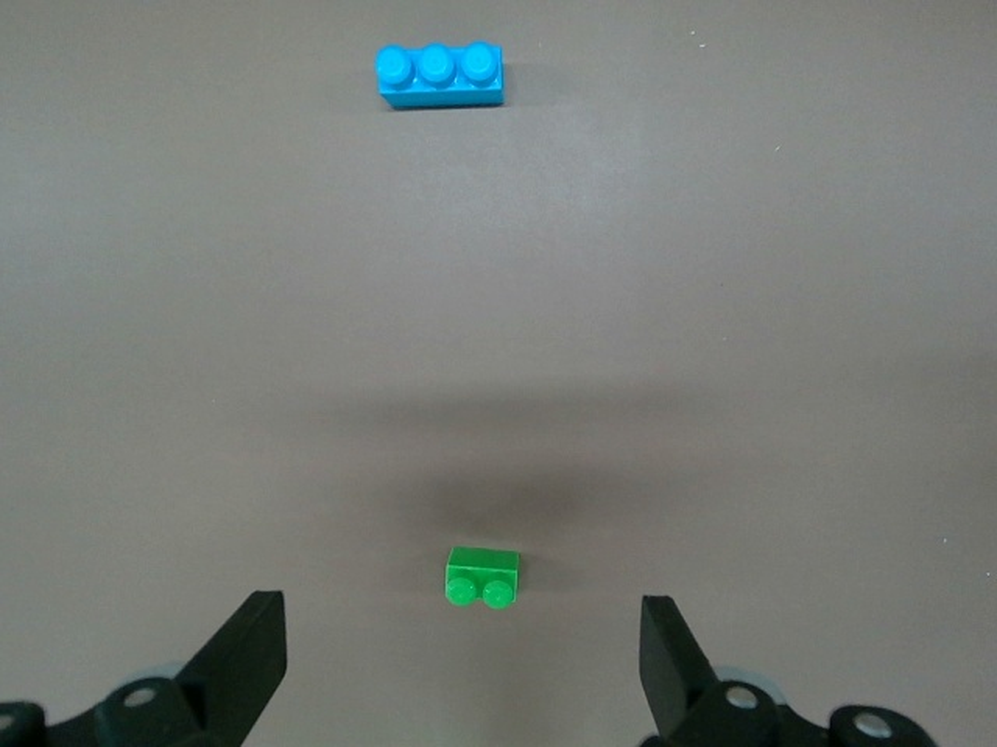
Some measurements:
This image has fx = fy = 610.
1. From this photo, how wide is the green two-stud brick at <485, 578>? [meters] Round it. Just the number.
0.06
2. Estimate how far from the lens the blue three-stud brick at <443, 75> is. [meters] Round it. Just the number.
0.45
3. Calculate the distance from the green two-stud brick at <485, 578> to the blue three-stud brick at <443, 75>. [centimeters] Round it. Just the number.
40
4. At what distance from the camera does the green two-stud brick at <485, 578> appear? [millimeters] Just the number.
517
